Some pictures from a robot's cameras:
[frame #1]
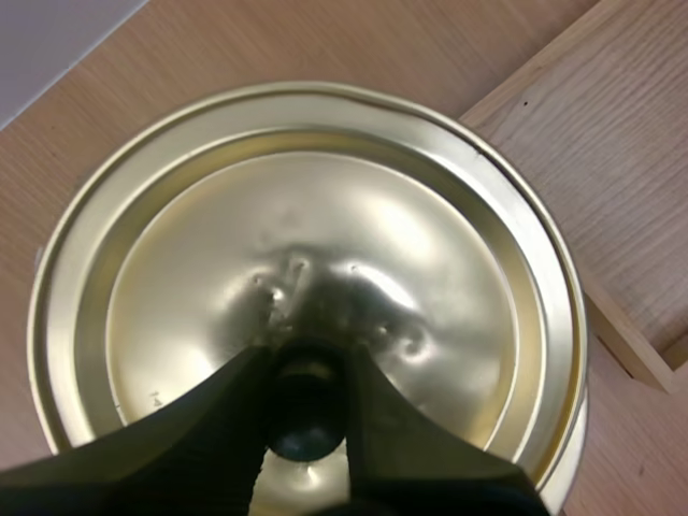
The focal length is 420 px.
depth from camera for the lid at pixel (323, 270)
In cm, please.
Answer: About 13.4 centimeters
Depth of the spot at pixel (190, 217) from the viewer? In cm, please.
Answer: About 13.1 centimeters
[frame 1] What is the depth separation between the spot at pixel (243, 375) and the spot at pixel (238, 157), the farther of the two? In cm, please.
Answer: About 2.7 centimeters
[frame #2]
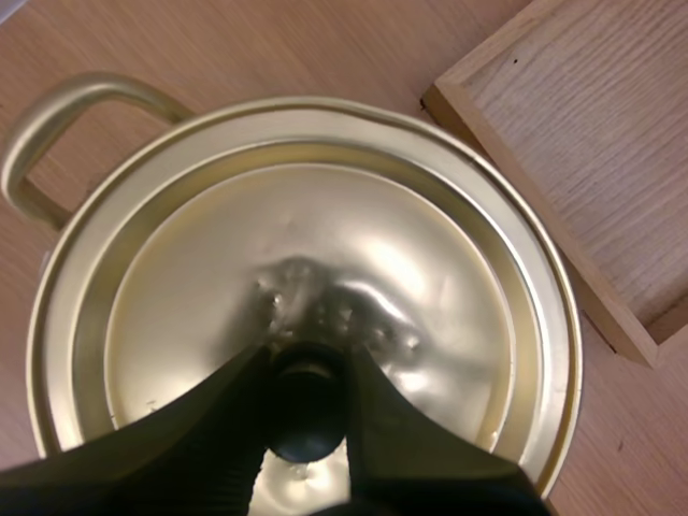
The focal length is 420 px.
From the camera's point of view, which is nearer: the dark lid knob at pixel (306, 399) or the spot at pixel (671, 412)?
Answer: The dark lid knob at pixel (306, 399)
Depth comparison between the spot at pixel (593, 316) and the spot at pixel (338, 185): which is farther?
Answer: The spot at pixel (593, 316)
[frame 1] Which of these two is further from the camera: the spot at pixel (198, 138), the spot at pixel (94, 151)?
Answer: The spot at pixel (94, 151)
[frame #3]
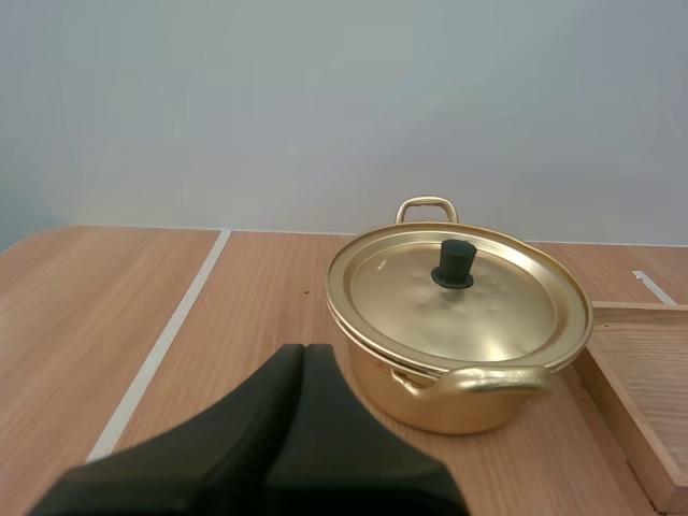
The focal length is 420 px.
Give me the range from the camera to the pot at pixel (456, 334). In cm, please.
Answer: About 23.7 centimeters
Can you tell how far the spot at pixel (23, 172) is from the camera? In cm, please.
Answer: About 45.7 centimeters
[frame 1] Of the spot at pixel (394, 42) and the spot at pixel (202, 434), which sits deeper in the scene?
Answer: The spot at pixel (394, 42)
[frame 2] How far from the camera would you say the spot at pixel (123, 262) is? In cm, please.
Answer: About 12.8 centimeters
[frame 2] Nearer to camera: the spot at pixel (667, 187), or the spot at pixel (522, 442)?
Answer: The spot at pixel (522, 442)
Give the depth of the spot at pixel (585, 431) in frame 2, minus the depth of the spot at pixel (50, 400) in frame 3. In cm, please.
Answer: -6.2 centimeters
